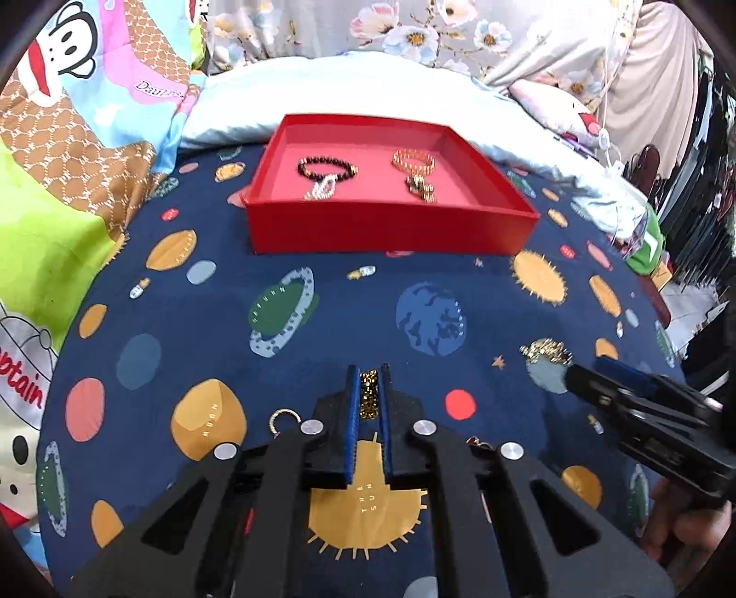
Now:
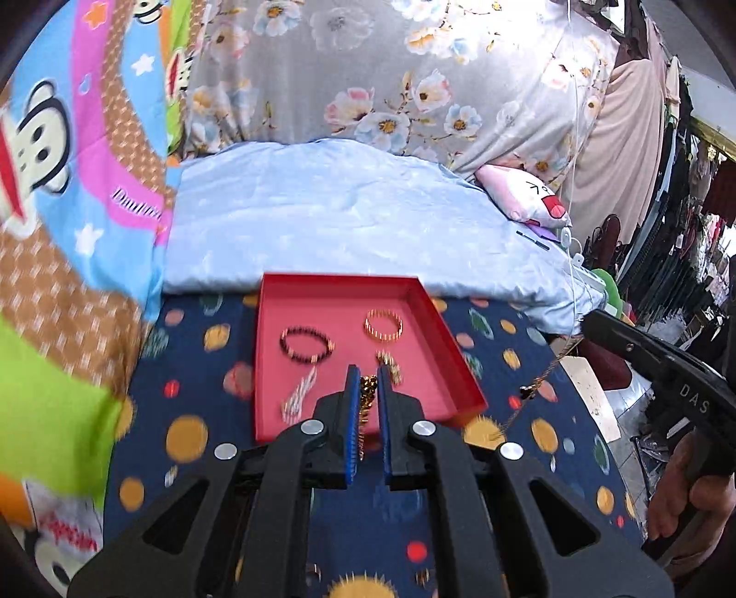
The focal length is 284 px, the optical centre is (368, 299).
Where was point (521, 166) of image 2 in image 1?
[556, 85]
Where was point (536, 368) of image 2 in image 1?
[585, 233]
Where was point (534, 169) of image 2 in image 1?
[569, 90]
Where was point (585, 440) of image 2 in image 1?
[647, 321]
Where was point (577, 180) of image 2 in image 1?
[614, 106]
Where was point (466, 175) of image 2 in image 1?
[499, 88]
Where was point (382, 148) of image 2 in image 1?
[413, 60]
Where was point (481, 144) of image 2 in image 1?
[513, 60]
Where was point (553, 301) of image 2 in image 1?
[595, 194]
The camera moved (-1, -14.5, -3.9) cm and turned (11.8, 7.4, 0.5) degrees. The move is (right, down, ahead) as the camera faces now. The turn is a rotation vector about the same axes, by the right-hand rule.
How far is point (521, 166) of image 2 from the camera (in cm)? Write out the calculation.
Match in image 1: (556, 85)
Lens distortion: too large to triangulate
Depth ≈ 108.7 cm
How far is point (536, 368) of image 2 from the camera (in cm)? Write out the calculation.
Match in image 1: (585, 233)
Lens distortion: too large to triangulate
Depth ≈ 41.2 cm
